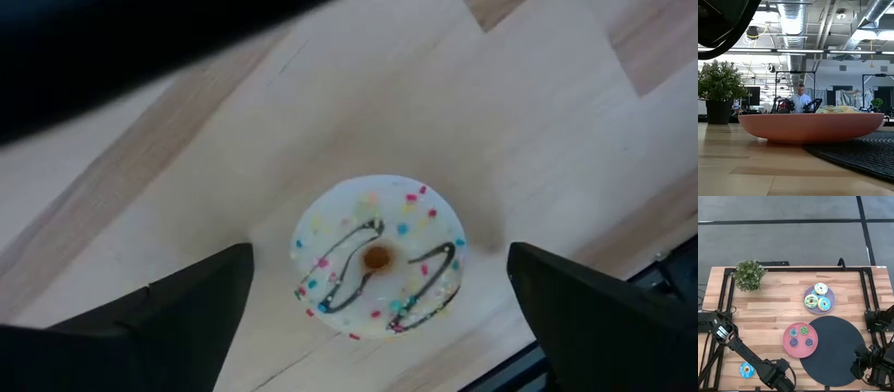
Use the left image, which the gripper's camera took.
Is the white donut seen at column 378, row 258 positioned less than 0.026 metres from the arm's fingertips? Yep
